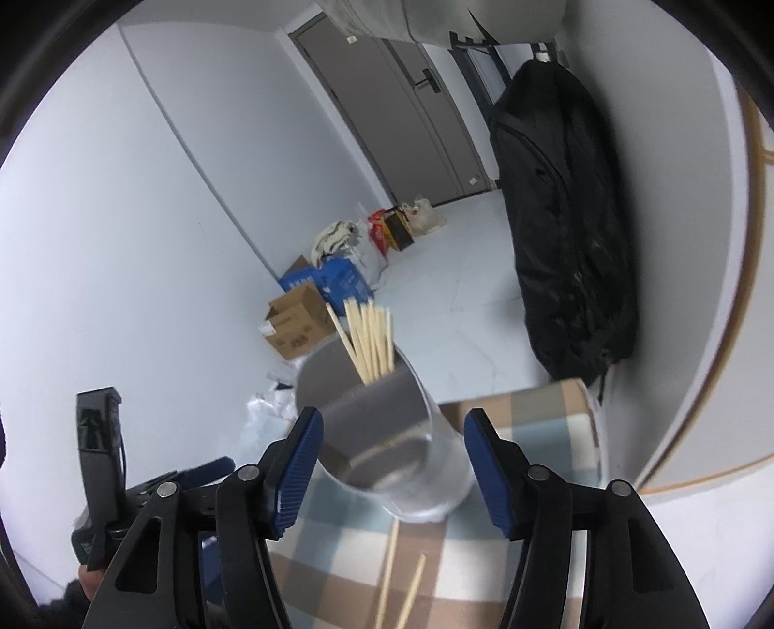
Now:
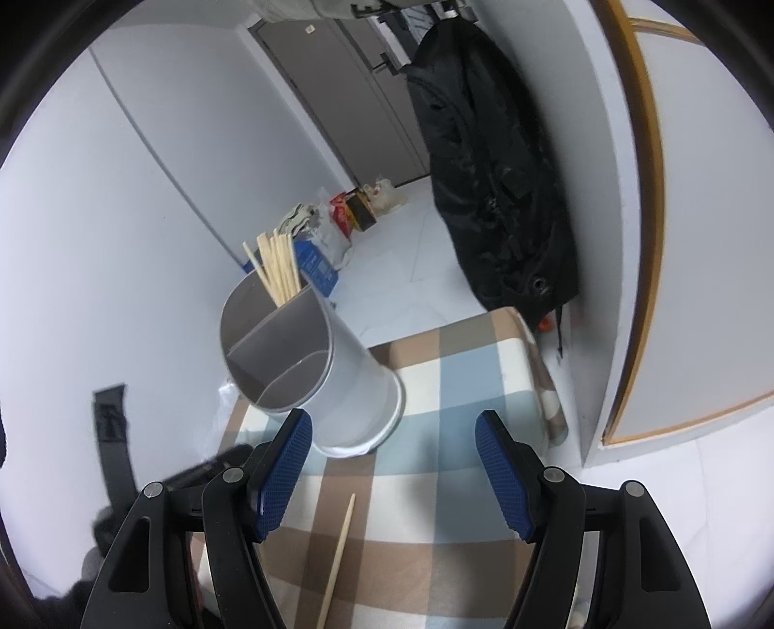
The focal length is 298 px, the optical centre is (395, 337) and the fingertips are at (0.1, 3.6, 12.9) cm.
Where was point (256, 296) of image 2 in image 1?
[336, 362]
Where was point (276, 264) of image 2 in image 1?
[366, 336]
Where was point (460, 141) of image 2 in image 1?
[559, 213]
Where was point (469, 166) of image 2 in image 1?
[563, 241]
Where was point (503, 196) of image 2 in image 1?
[586, 269]
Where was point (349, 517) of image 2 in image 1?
[419, 575]
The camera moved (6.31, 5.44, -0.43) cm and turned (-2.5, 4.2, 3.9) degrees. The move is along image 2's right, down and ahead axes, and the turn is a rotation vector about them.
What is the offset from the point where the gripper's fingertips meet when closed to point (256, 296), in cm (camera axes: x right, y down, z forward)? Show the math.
Match in image 1: (336, 362)
Lens distortion: too large to triangulate
Depth by eye ≈ 26.1 cm
Right of the camera ≈ -13.3 cm
Down from the camera ≈ -3.9 cm
From the fingertips = (right, down, depth) - fingertips = (-13.3, -3.9, 26.1) - (0.1, 3.6, 12.9) = (-13.4, -7.5, 13.2) cm
Between the fingers? no
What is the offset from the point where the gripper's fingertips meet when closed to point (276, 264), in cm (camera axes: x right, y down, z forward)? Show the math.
Match in image 1: (366, 336)
Lens distortion: too large to triangulate
Depth by eye ≈ 24.1 cm
Right of the camera ≈ -10.4 cm
Down from the camera ≈ -6.3 cm
From the fingertips = (right, down, depth) - fingertips = (-10.4, -6.3, 24.1) - (0.1, 3.6, 12.9) = (-10.5, -9.9, 11.2) cm
Between the fingers? no
